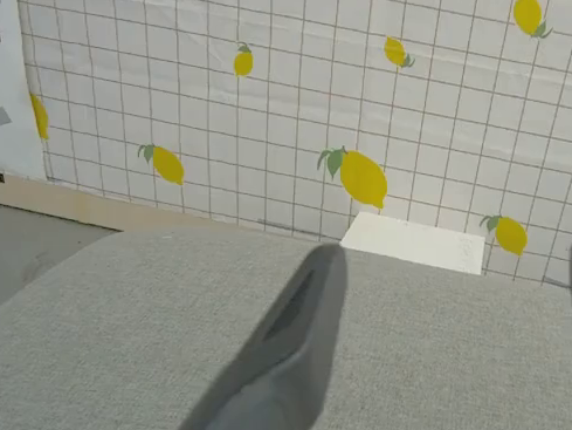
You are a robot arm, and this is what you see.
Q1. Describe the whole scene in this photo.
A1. A dark grey gripper finger reaches up from the bottom over a light grey, fabric-like surface with a rounded corner. Behind it is a white sheet with a grid of brown lines and yellow lemons with green leaves. A flat white rectangular piece sits at the far edge of the grey surface, in front of the sheet.

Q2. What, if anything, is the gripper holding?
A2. Nothing that can be seen

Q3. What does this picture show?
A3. It shows a dark gripper finger over a grey textured surface, with a white grid-lined backdrop decorated with lemons behind it.

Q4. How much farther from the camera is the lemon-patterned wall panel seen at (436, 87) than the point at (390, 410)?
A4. Around 55.6 cm, I think.

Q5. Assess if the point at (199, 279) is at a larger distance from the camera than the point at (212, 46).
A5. nope

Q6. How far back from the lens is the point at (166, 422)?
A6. About 29.4 cm.

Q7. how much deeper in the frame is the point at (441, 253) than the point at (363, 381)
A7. by 56.1 cm

